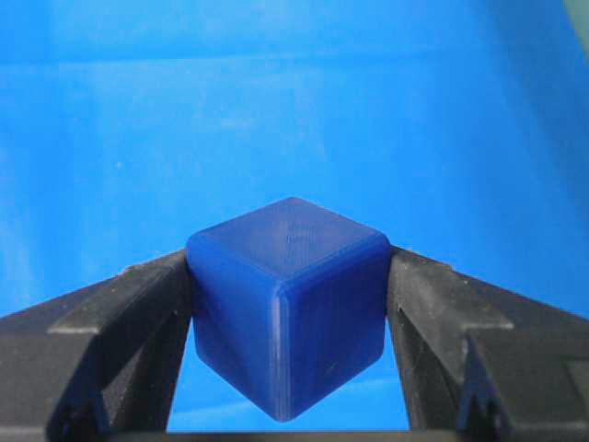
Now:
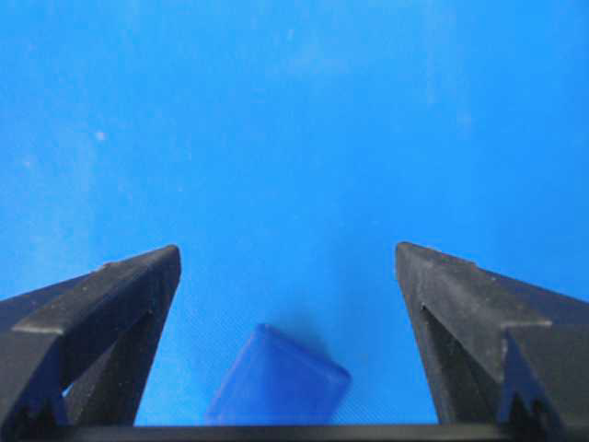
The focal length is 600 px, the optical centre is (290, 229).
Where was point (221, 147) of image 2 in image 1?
[185, 143]
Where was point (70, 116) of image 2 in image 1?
[96, 131]
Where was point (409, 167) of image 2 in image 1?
[291, 147]
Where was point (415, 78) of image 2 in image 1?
[290, 101]
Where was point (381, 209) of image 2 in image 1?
[277, 170]
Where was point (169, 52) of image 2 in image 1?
[151, 93]
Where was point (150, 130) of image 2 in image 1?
[144, 136]
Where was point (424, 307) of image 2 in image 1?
on the gripper
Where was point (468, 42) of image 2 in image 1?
[317, 81]
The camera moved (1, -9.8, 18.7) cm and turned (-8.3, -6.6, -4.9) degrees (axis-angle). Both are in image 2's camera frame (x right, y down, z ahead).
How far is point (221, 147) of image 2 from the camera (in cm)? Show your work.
In image 1: (185, 143)
Lens distortion: small
Without the rotation = (185, 143) rotated by (8.3, 6.6, 4.9) degrees = (265, 48)
Shift in y = 48 − 147 = -99 px
Pixels from centre = 48 − 229 = -181 px
Depth = (focal length × move down − pixels from centre × move ahead) / shift = (600 × (-9.8) − (-181) × 18.7) / (-99) = (-5880 − (-3384.7)) / (-99) = -2495.3 / (-99) = 25.2 cm
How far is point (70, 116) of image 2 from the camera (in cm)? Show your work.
In image 1: (96, 131)
Lens distortion: small
Without the rotation = (96, 131) rotated by (8.3, 6.6, 4.9) degrees = (177, 30)
Shift in x = 177 − 70 = 107 px
Pixels from centre = 177 − 290 = -113 px
Depth = (focal length × move right − pixels from centre × move ahead) / shift = (600 × 1 − (-113) × 18.7) / 107 = (600 − (-2113.1)) / 107 = 2713.1 / 107 = 25.4 cm
